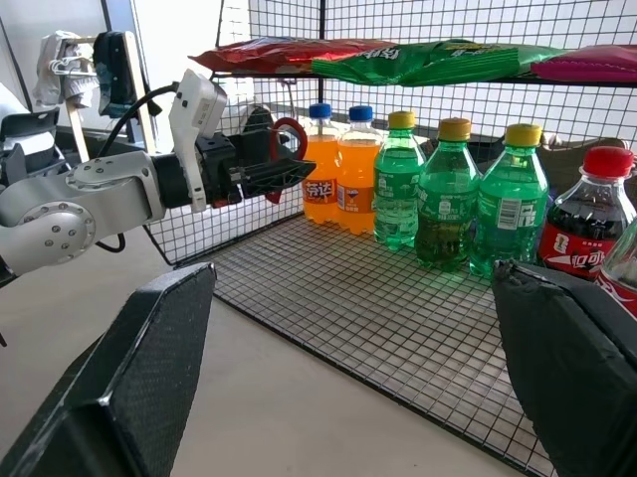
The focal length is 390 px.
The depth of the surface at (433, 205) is 393 mm.
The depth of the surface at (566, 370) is 68 mm.
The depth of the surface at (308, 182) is 517 mm.
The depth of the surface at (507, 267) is 92 mm.
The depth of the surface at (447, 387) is 281 mm.
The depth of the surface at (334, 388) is 286 mm.
